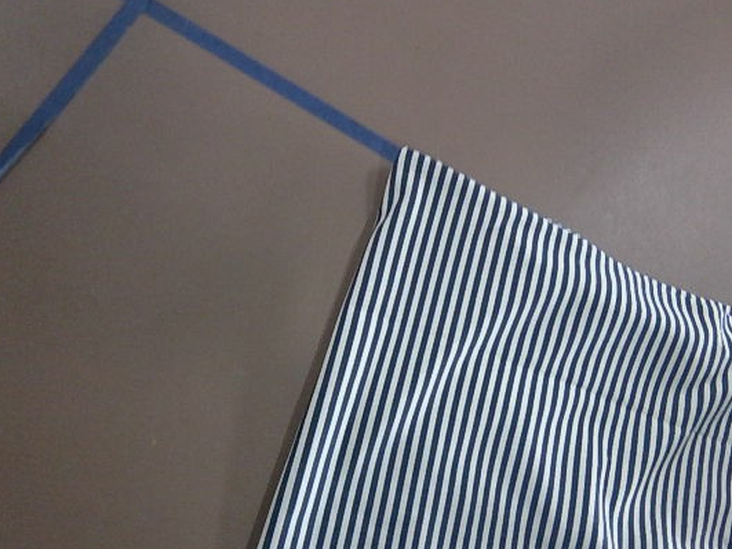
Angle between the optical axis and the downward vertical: 19 degrees
